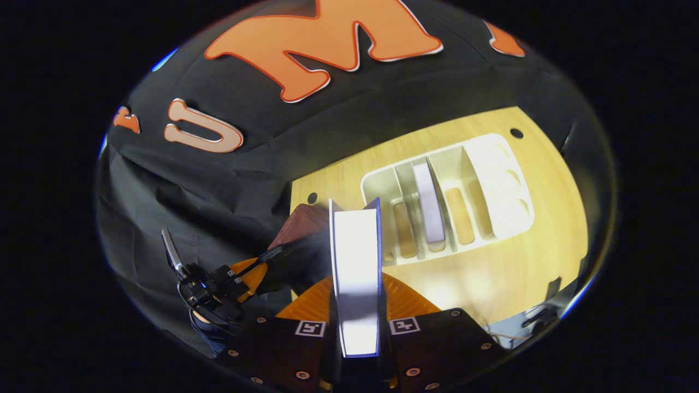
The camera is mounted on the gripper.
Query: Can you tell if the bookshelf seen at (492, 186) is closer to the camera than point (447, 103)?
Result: Yes.
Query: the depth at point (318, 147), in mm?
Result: 561 mm.
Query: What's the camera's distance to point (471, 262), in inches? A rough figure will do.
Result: 14 in.
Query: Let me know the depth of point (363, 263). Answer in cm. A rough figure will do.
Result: 11 cm.
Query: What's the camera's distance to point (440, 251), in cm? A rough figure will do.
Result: 42 cm.
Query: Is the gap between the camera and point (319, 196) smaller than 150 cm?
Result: Yes.
